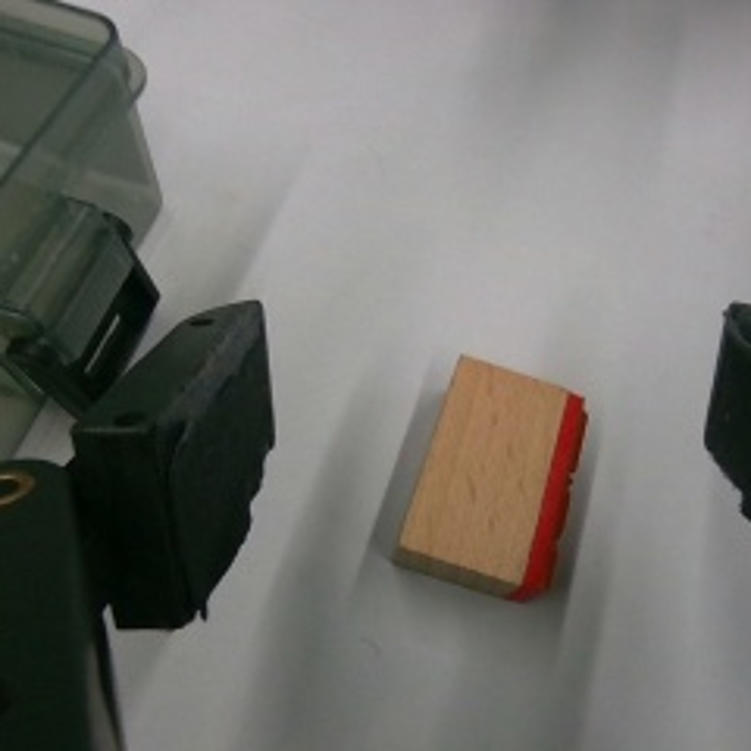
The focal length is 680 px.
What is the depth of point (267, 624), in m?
0.110
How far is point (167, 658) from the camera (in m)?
0.106
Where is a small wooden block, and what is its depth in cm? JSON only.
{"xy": [492, 480], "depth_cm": 11.1}
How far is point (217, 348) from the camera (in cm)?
8.4
